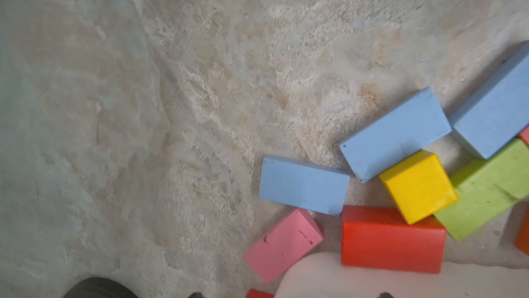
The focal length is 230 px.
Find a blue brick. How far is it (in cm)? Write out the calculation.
Location: (403, 132)
Opposite edges: (383, 116), (407, 156)
Size in pixels = √((407 − 383)² + (156 − 116)²) = 47 px
Physical size ≈ 2.7 cm
Depth = focal length × physical size / size in pixels = 230 × 2.7 / 47 = 13.2 cm
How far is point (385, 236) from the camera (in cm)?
13.7
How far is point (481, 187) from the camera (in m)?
0.134
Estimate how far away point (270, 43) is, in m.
0.150
